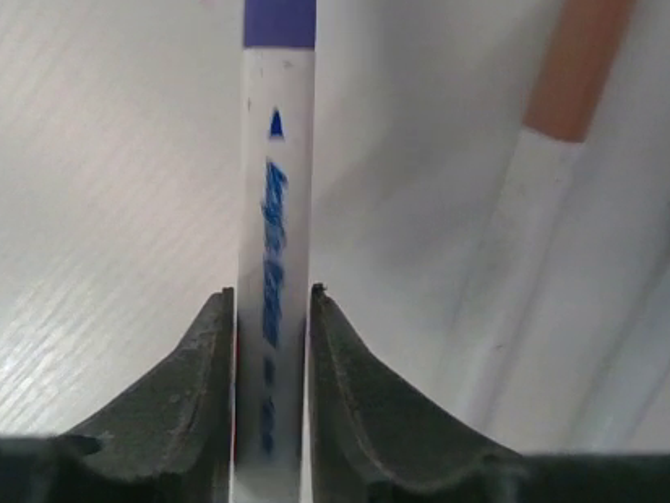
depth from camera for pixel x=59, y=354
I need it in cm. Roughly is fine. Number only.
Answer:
19
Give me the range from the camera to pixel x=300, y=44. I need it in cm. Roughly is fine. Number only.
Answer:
12
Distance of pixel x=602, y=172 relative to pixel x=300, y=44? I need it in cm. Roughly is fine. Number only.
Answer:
7
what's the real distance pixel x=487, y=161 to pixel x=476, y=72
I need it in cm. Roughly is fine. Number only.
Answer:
2
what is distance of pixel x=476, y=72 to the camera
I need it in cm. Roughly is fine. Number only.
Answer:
15
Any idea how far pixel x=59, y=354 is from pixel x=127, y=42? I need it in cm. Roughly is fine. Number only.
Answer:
9
